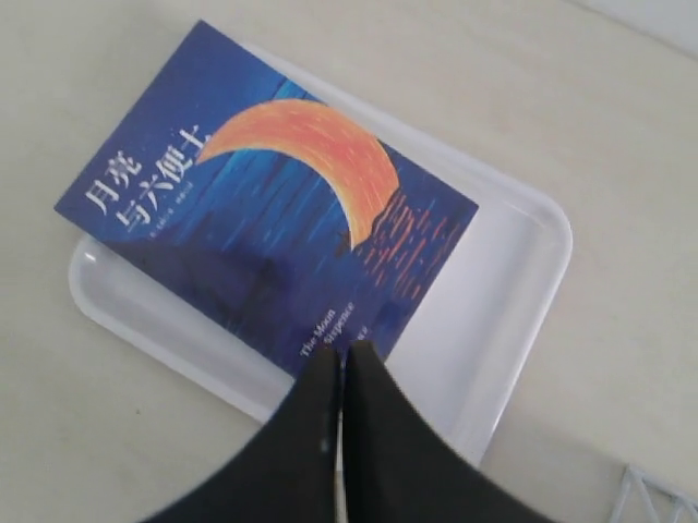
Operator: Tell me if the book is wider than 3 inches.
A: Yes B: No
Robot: A
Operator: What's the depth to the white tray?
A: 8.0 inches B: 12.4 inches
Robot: B
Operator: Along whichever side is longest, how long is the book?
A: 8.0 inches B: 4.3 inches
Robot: A
